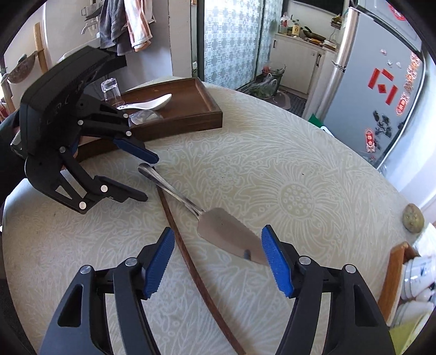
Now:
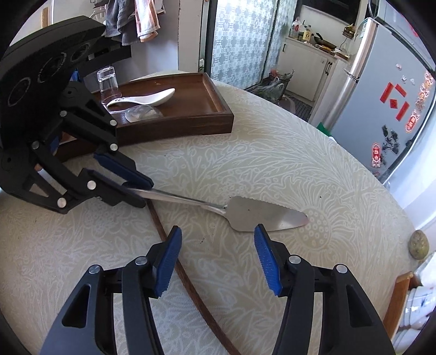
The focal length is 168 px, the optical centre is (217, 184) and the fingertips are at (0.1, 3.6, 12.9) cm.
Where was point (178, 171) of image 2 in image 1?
[179, 160]
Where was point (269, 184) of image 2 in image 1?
[255, 165]
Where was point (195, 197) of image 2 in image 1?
[193, 180]
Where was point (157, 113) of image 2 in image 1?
[158, 116]
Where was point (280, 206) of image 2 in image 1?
[265, 182]
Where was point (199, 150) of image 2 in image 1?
[196, 143]
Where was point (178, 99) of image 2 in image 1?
[175, 103]
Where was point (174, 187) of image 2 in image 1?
[176, 173]
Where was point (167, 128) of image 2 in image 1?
[168, 127]
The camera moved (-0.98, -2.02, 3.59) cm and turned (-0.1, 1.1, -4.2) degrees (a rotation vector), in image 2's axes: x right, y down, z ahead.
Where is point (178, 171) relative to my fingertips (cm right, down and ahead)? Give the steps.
In image 1: (179, 160)
Lens distortion: small
Without the rotation = (179, 160) rotated by (0.1, -1.1, 4.2) degrees = (177, 157)
Shift in y = 157 - 171 = -14 px
Pixels from centre = 157 - 184 = -27 px
Depth = (focal length * move down - pixels from centre * move ahead) / shift = (168 * (-2.02) - (-27) * 3.59) / (-14) = (-339.36 - (-96.93)) / (-14) = -242.43 / (-14) = 17.3 cm
Right of the camera = (x - centre x) * depth / focal length = (178 - 217) * 17.3 / 168 = -4.0 cm
Down from the camera = (y - centre y) * depth / focal length = (171 - 184) * 17.3 / 168 = -1.3 cm
Offset = (right, down, depth) - fingertips = (-4.0, -1.3, 17.3) - (0.1, 3.6, 12.9) = (-4.1, -4.9, 4.4) cm
Between the fingers? no
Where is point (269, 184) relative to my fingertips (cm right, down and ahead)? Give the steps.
In image 1: (255, 165)
Lens distortion: small
Without the rotation = (255, 165) rotated by (0.1, -1.1, 4.2) degrees = (253, 167)
Shift in y = 167 - 184 = -17 px
Pixels from centre = 167 - 184 = -17 px
Depth = (focal length * move down - pixels from centre * move ahead) / shift = (168 * (-2.02) - (-17) * 3.59) / (-17) = (-339.36 - (-61.03)) / (-17) = -278.33 / (-17) = 16.4 cm
Right of the camera: about 5.3 cm
Down from the camera: about 0.0 cm
Offset = (right, down, depth) - fingertips = (5.3, 0.0, 16.4) - (0.1, 3.6, 12.9) = (5.2, -3.6, 3.5) cm
Between the fingers? no
